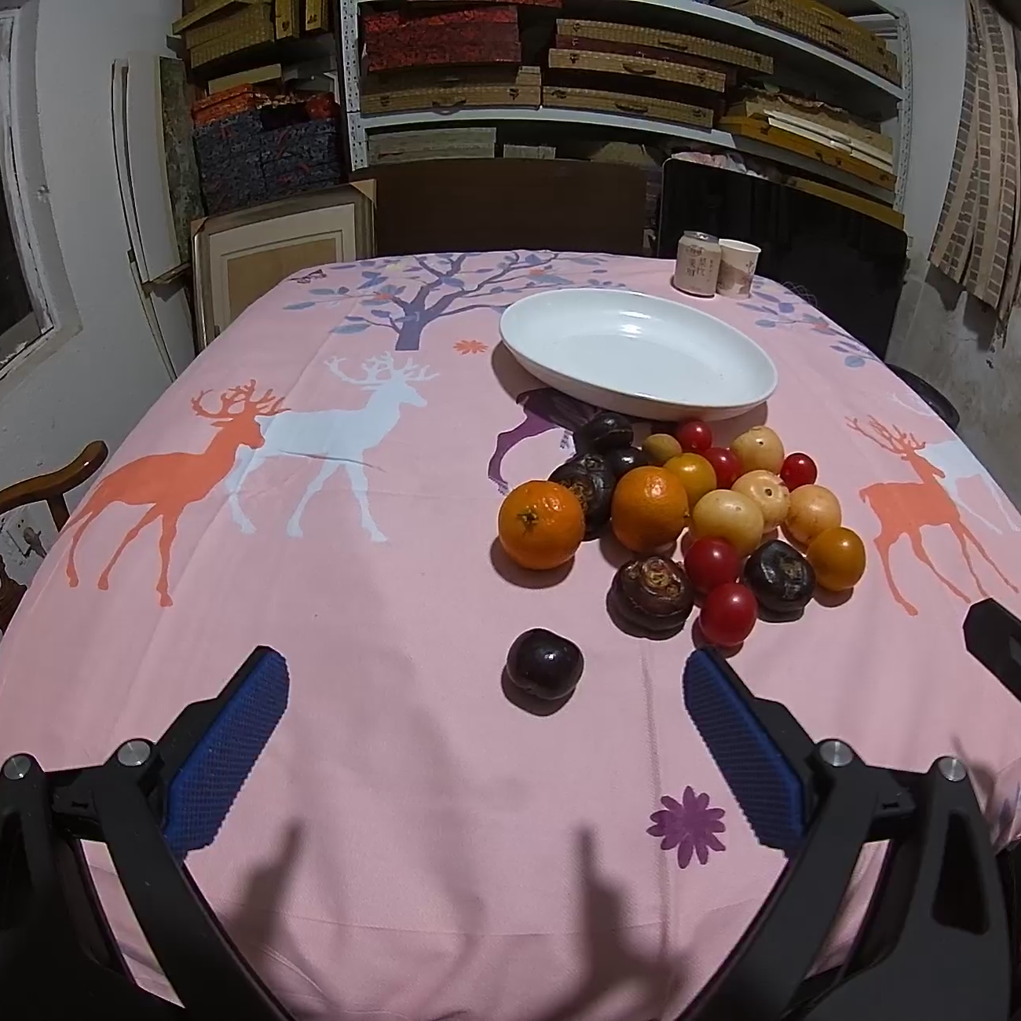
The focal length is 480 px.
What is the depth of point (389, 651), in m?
0.217
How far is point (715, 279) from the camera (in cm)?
58.3
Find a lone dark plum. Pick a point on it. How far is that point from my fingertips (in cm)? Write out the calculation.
Where the fingertips would meet: pixel (483, 643), depth ≈ 13.1 cm
Lone dark plum: pixel (543, 664), depth ≈ 18.9 cm
Forward = object depth − fingertip depth = 18.9 − 13.1 = 5.8 cm
Right of the fingertips ≈ 2.4 cm
Down from the fingertips ≈ 2.5 cm
Straight-line distance = √(forward² + right² + down²) = √(5.8² + 2.4² + 2.5²) = 6.8 cm
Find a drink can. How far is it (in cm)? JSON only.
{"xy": [698, 264], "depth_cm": 56.5}
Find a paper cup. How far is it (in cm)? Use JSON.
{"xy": [737, 268], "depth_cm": 56.7}
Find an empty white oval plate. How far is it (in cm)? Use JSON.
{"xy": [638, 354], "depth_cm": 42.9}
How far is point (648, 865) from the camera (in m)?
0.141
